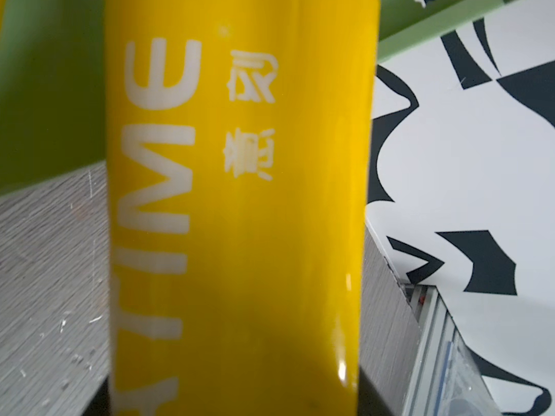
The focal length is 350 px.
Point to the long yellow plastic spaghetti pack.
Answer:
(235,182)

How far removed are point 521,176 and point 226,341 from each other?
43.5 centimetres

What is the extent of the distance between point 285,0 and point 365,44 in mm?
18

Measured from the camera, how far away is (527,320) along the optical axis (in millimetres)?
514

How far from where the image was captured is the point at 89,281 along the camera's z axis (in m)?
0.202

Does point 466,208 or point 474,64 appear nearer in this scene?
point 474,64

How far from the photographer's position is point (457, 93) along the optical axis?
14.58 inches

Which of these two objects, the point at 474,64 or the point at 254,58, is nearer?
the point at 254,58

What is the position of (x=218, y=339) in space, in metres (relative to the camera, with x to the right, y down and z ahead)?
(-0.009, 0.018, 0.054)

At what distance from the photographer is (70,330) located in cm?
19.4

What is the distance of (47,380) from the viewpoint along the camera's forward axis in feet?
0.602

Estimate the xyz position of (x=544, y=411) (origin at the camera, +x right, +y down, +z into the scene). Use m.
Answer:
(0.383, 0.272, 0.604)

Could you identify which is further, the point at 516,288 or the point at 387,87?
the point at 516,288

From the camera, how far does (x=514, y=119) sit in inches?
14.34

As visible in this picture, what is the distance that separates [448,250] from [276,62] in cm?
50.4

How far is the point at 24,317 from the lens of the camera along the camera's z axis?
17.7 centimetres

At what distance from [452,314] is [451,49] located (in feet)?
1.247

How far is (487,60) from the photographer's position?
0.341m
